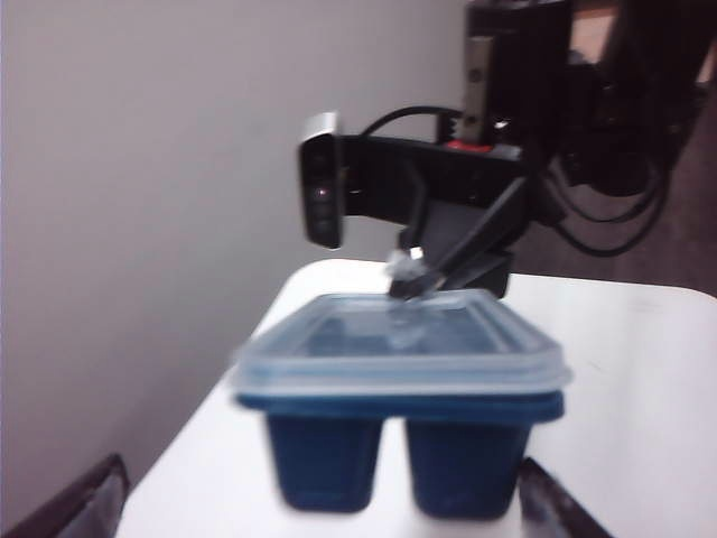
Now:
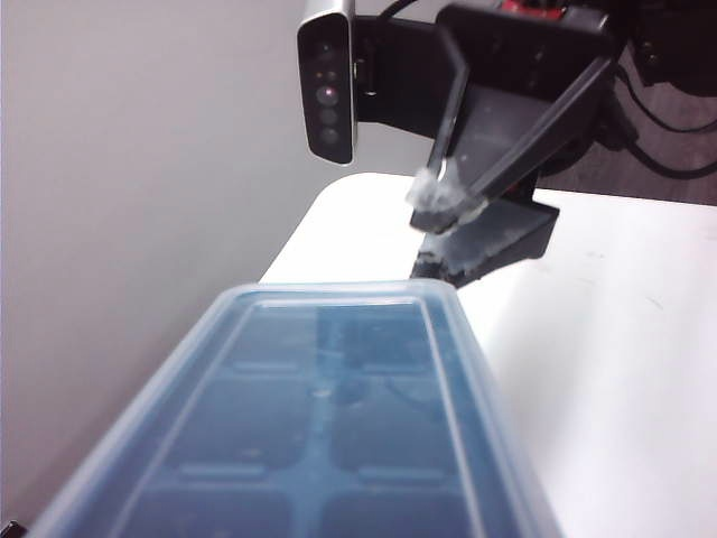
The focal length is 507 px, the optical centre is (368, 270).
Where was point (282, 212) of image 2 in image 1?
[247, 294]
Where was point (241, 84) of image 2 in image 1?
[213, 177]
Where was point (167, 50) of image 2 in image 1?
[148, 147]
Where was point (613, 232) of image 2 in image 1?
[555, 307]
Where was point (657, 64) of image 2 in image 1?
[578, 170]
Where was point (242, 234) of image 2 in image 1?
[208, 316]
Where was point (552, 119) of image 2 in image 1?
moved
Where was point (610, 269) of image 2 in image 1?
[555, 339]
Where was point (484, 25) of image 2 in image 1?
moved
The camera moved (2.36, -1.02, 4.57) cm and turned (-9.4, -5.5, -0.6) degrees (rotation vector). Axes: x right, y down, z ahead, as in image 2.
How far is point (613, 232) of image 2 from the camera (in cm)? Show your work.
Match in image 1: (555, 307)
Lens distortion: small
Without the rotation = (555, 307) rotated by (9.4, 5.5, 0.6) degrees = (613, 226)
Shift in y = 226 - 232 = -6 px, too small to triangulate
Estimated depth ≈ 43.2 cm
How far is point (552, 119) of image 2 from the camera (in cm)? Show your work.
Match in image 1: it moved, so can't triangulate
Estimated depth ≈ 17.7 cm
